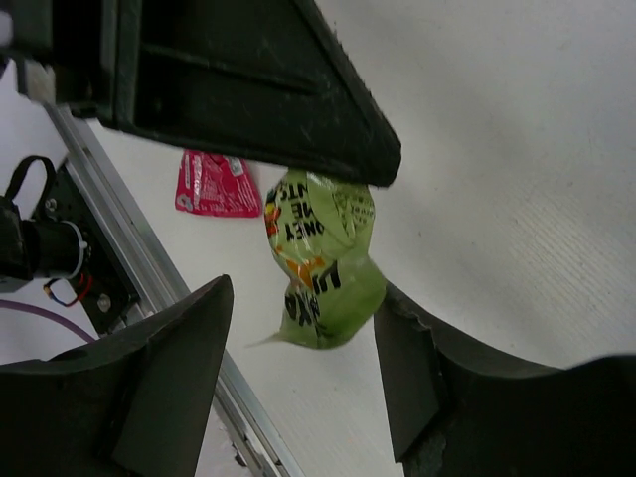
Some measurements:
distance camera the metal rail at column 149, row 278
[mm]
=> 416 mm.
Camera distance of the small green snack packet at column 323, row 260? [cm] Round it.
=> 12 cm.
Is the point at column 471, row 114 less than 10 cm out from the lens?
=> No.
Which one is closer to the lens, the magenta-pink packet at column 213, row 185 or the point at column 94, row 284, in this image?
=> The magenta-pink packet at column 213, row 185.
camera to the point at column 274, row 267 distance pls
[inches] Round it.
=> 13 in.
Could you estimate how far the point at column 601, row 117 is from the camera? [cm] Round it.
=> 24 cm.
